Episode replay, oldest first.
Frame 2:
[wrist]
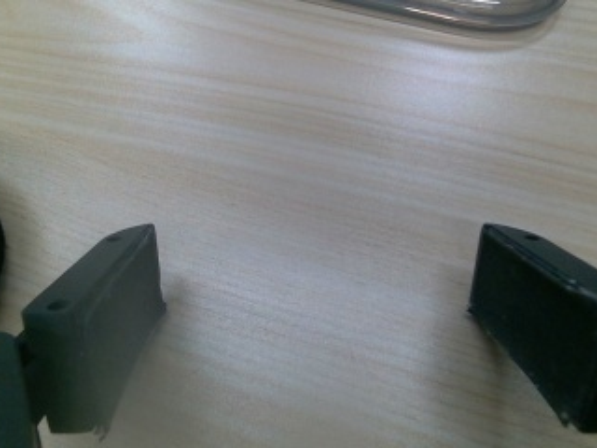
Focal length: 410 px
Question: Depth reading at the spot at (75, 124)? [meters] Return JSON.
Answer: {"result_m": 0.131}

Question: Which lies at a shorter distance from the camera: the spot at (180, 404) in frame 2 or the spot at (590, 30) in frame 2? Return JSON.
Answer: {"result": "spot at (180, 404) in frame 2"}

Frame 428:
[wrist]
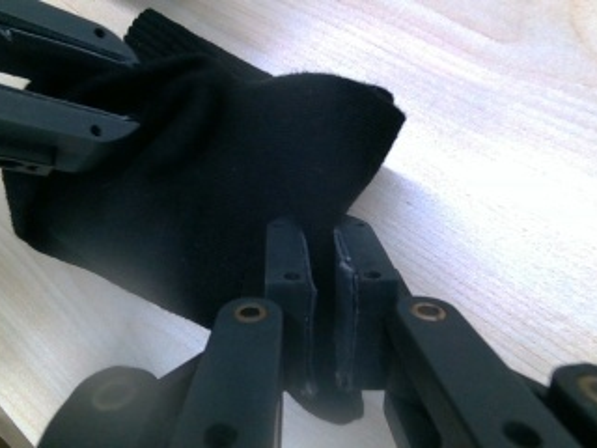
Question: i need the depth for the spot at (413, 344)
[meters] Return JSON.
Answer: {"result_m": 0.062}

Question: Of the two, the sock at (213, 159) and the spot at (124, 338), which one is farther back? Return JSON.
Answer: {"result": "spot at (124, 338)"}

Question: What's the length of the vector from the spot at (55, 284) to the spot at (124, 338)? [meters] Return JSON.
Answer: {"result_m": 0.042}

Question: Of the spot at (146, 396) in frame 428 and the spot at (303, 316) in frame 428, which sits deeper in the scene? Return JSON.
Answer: {"result": "spot at (303, 316) in frame 428"}

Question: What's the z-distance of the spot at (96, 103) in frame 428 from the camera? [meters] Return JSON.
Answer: {"result_m": 0.102}

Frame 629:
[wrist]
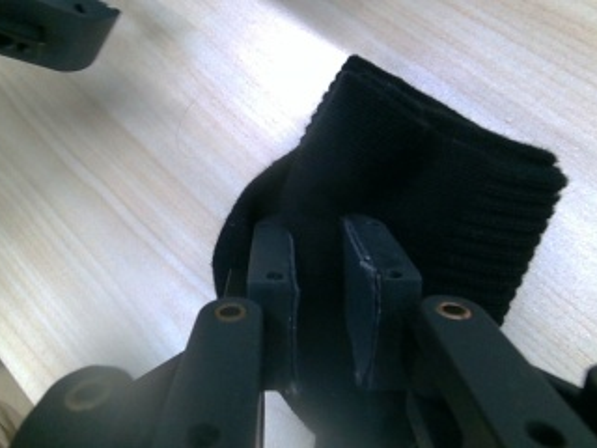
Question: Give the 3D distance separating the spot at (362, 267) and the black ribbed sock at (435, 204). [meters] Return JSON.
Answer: {"result_m": 0.028}

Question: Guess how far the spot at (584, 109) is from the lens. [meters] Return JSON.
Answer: {"result_m": 0.118}

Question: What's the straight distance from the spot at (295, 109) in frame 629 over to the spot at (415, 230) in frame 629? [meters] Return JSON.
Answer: {"result_m": 0.065}

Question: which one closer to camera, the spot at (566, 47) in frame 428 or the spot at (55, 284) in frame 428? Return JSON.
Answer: {"result": "spot at (566, 47) in frame 428"}

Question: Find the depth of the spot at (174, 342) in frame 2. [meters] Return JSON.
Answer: {"result_m": 0.100}

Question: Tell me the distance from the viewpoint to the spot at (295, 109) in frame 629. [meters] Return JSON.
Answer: {"result_m": 0.139}

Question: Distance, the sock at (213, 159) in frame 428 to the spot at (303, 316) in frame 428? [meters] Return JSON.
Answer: {"result_m": 0.056}

